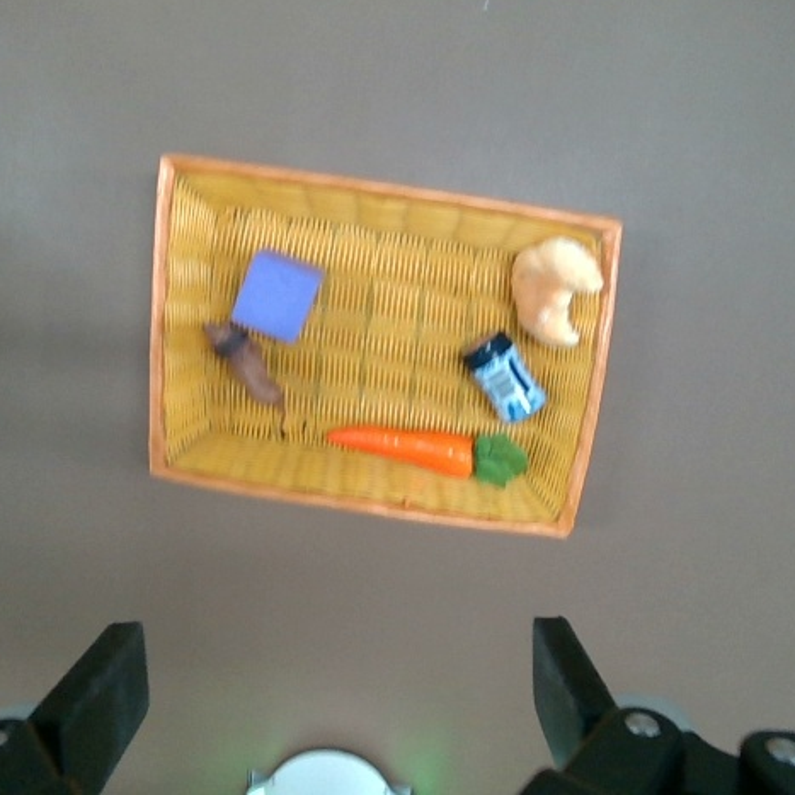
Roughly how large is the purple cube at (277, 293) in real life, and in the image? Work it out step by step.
Actual span ≈ 6.7 cm
Edges: (262, 332), (291, 260)
Span in pixels = √((291 - 262)² + (332 - 260)²) = 78 px
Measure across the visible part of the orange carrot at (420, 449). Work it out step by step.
Actual span ≈ 13.8 cm
Edges: (329, 434), (472, 458)
Span in pixels = √((472 - 329)² + (458 - 434)²) = 145 px
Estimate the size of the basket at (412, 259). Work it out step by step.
Actual span ≈ 39.3 cm
Edges: (151, 316), (603, 381)
Span in pixels = √((603 - 151)² + (381 - 316)²) = 457 px
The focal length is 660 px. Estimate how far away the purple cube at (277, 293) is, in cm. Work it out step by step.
Distance from the camera = focal length × actual span / span in pixels = 660 × 6.7 / 78 = 56.7 cm
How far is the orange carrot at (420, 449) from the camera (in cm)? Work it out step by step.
Distance from the camera = focal length × actual span / span in pixels = 660 × 13.8 / 145 = 62.8 cm
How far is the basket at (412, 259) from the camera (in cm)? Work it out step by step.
Distance from the camera = focal length × actual span / span in pixels = 660 × 39.3 / 457 = 56.8 cm
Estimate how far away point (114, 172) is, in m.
0.610
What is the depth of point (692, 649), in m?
0.680
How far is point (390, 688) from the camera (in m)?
0.697
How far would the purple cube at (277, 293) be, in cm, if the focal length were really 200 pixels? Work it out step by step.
Distance from the camera = focal length × actual span / span in pixels = 200 × 6.7 / 78 = 17.2 cm
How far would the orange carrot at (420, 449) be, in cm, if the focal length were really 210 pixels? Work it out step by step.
Distance from the camera = focal length × actual span / span in pixels = 210 × 13.8 / 145 = 20.0 cm
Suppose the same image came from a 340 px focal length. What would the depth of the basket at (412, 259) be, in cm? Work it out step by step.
Distance from the camera = focal length × actual span / span in pixels = 340 × 39.3 / 457 = 29.2 cm
